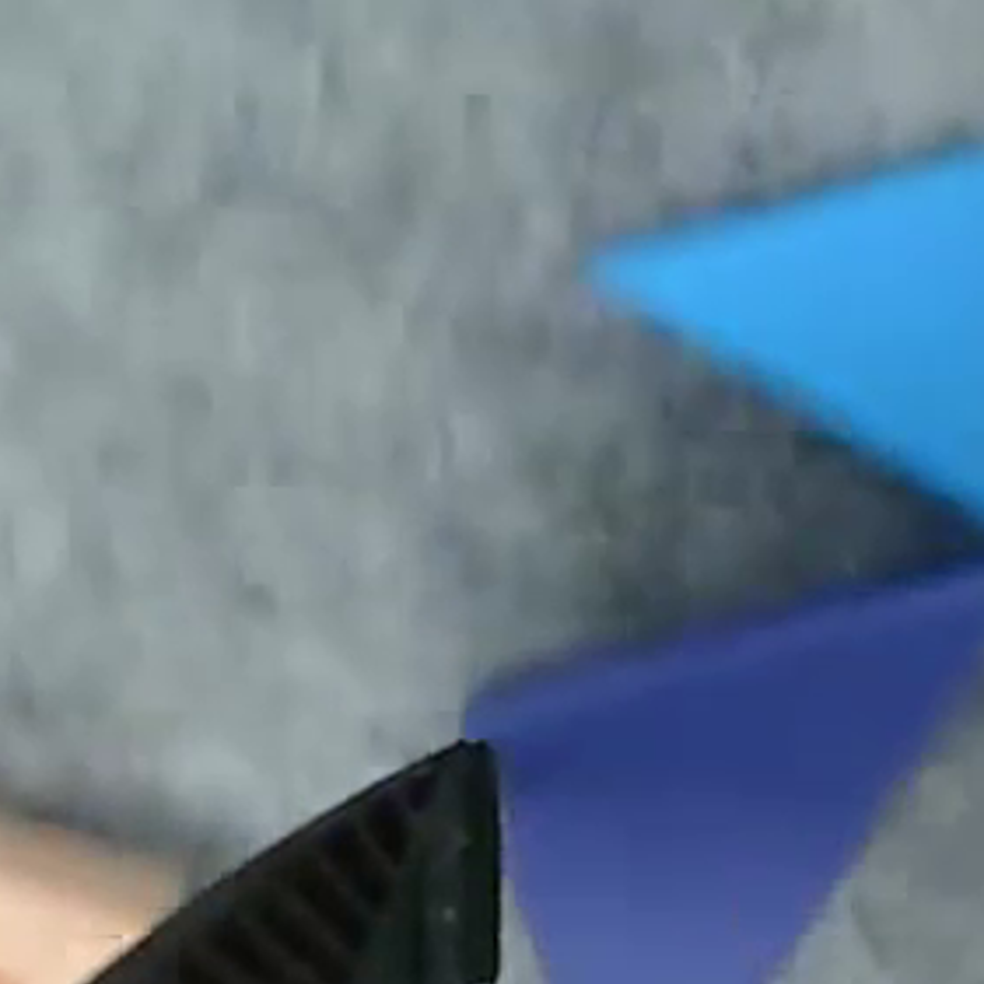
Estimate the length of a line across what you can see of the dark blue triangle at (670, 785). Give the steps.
True size ≈ 3.2 cm
Edges: (506, 683), (830, 885)
Apparent size = √((830 − 506)² + (885 − 683)²) = 382 px
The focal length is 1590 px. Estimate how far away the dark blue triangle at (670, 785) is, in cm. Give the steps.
Distance from the camera = focal length × true size ÷ apparent size = 1590 × 3.2 ÷ 382 = 13.3 cm
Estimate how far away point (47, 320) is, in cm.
12.9
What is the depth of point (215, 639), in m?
0.14
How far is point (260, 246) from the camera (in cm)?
12.8
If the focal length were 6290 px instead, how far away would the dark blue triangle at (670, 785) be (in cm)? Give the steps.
Distance from the camera = focal length × true size ÷ apparent size = 6290 × 3.2 ÷ 382 = 52.7 cm
